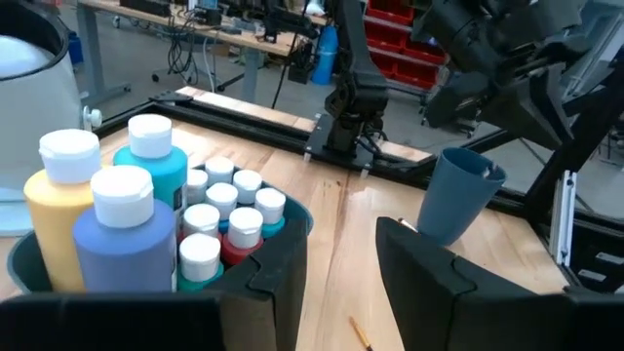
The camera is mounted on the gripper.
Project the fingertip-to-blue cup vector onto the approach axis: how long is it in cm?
26.7 cm.

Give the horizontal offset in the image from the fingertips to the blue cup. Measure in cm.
Right: 17.0 cm.

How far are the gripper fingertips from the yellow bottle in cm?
16.6 cm.

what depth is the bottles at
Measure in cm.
26.9 cm.

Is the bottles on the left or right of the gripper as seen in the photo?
Left.

